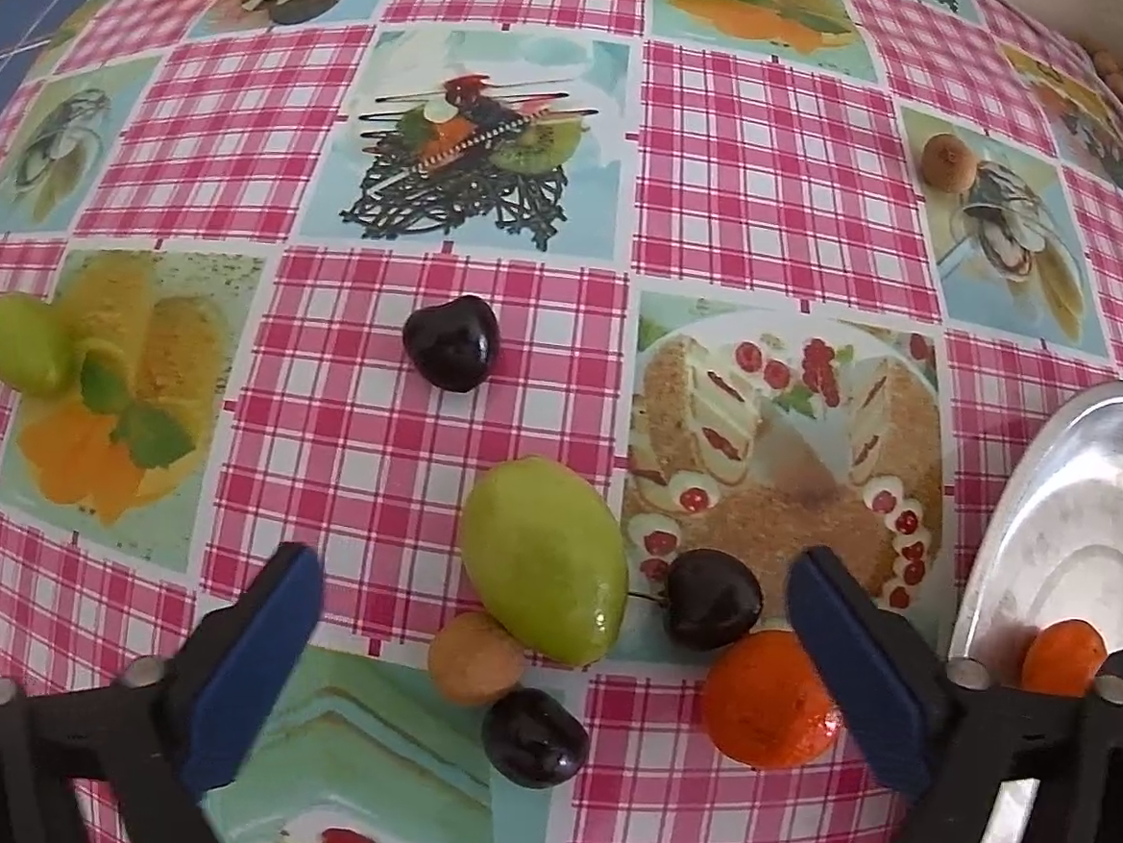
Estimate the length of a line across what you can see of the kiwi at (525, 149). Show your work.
Real size ≈ 3.4 cm
Edge pixels: (490, 152), (580, 145)
Size in the image = sqrt((580 - 490)^2 + (152 - 145)^2) = 90 px
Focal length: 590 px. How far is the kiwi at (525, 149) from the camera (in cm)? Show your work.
Depth = focal length * real size / size in the image = 590 * 3.4 / 90 = 22.3 cm
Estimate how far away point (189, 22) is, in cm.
24.5
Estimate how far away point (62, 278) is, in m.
0.19
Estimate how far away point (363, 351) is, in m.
0.18
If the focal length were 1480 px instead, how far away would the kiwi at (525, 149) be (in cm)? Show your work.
Depth = focal length * real size / size in the image = 1480 * 3.4 / 90 = 55.9 cm
